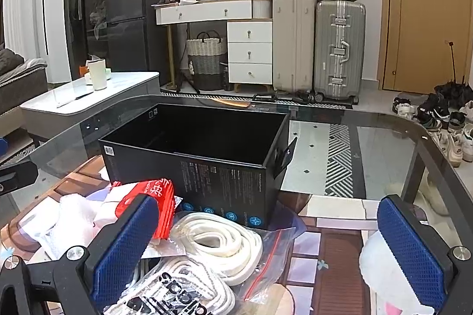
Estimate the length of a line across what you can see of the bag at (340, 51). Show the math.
Actual size ≈ 34.4 cm
Edge pixels: (314, 50), (364, 52)
Size in pixels = √((364 - 314)² + (52 - 50)²) = 50 px
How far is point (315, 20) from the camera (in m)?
1.71
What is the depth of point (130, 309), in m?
0.12
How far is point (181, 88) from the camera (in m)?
2.25
